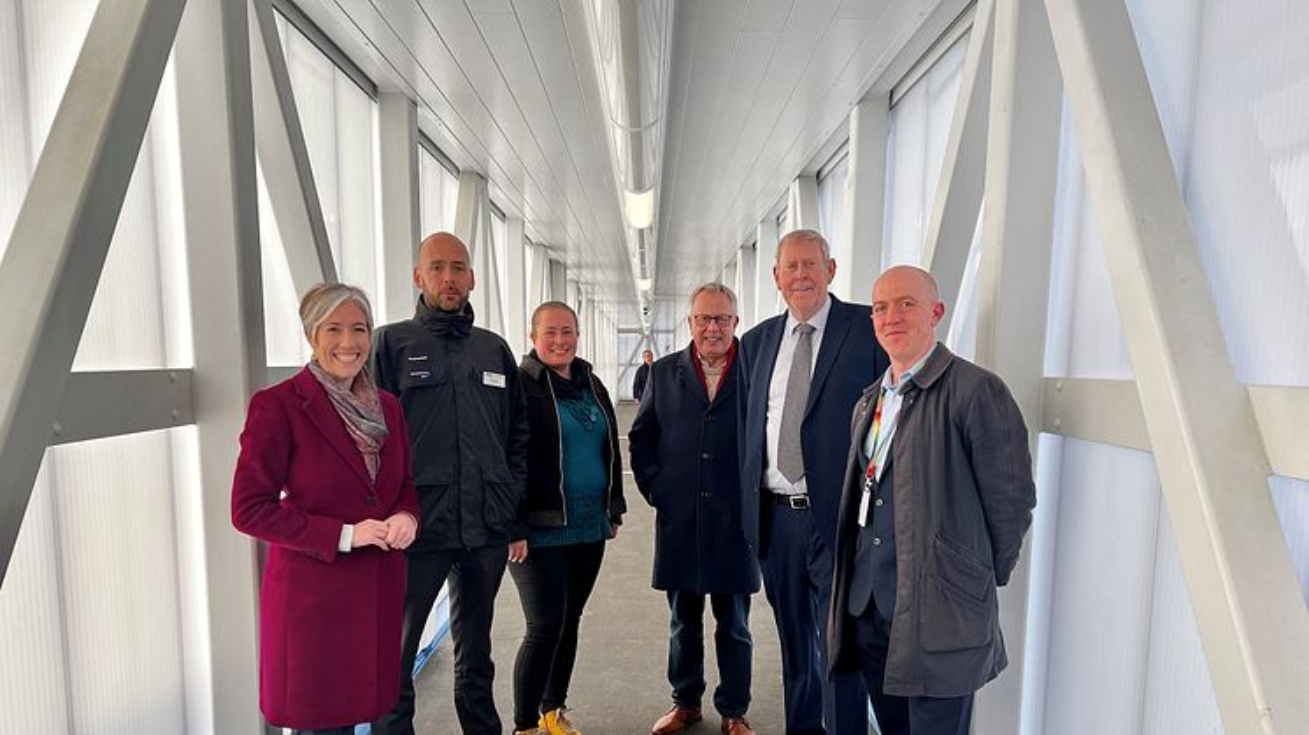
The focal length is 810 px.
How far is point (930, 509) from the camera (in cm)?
203.0
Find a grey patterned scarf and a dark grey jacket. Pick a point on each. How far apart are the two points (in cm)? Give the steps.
Grey patterned scarf: pixel (357, 413), depth ~ 215.0 cm
Dark grey jacket: pixel (941, 527), depth ~ 202.2 cm
Difference across the image ~ 153.9 cm
Depth difference = 215.0 - 202.2 = 12.8 cm
Distance = sqrt(difference across the image**2 + depth difference**2) = sqrt(153.9**2 + 12.8**2) = 154.4 cm
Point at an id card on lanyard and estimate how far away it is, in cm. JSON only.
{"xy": [876, 453], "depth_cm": 225.3}
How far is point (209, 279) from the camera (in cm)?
235.0
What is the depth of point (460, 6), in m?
3.037
